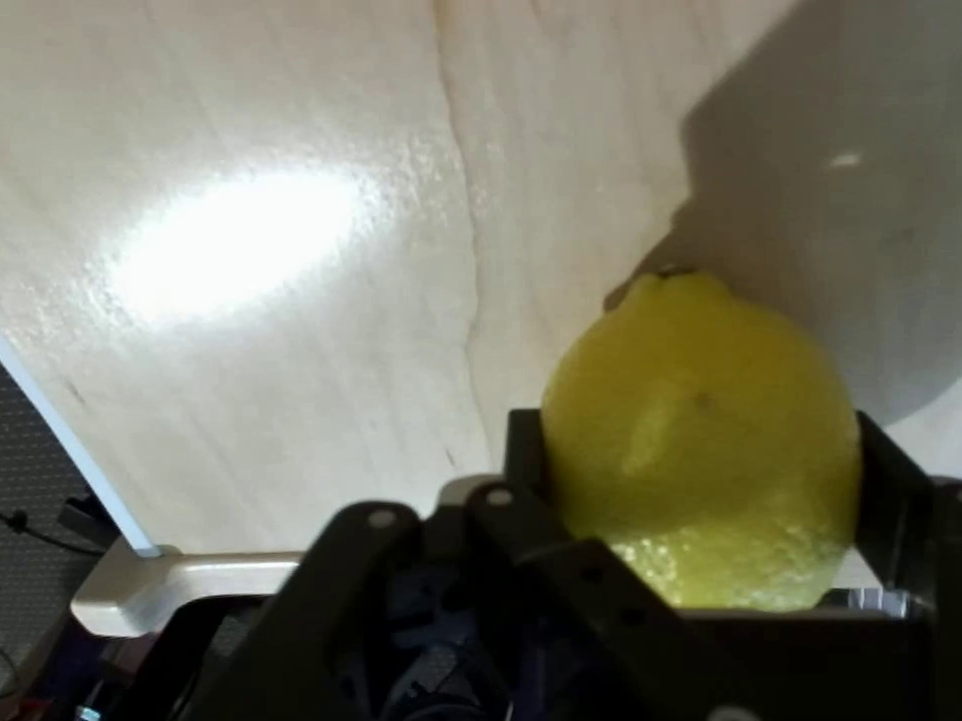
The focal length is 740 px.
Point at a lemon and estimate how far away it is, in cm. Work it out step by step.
Pixel: (699, 427)
Opposite edges: (571, 347), (847, 547)
Size in the image = √((847 - 571)² + (547 - 347)²) = 341 px
Real size ≈ 6.4 cm
Depth = focal length × real size / size in the image = 740 × 6.4 / 341 = 13.9 cm
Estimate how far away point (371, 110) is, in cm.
14.9
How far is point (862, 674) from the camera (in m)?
0.087
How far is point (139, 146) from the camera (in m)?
0.161
